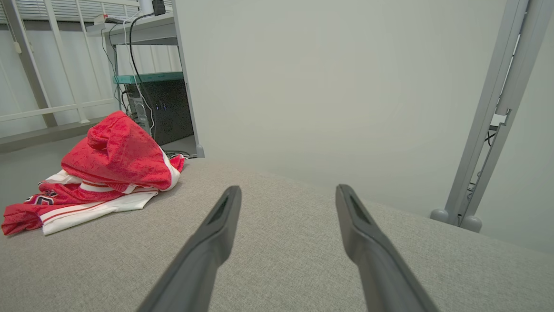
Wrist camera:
### Along the viewing direction, how far away is the garment @ (104, 176)? Answer in inches.
13.8

### From where this photo was taken, how far away is pixel (523, 221)? Answer in inches.
18.9

### Guess how far pixel (280, 48) is from the lens. Answer in inches.
27.9

### i need the depth for pixel (286, 112)
Answer in inches.
30.1

### Check which of pixel (71, 58) and pixel (283, 76) is farther from the camera.
pixel (71, 58)

### pixel (447, 25) vs pixel (251, 115), which is further away
pixel (251, 115)

### The garment @ (104, 176) is how far from pixel (71, 58)? Answer in inches.
103.4

### need distance pixel (523, 221) to pixel (447, 25)
Answer in inches.
18.1

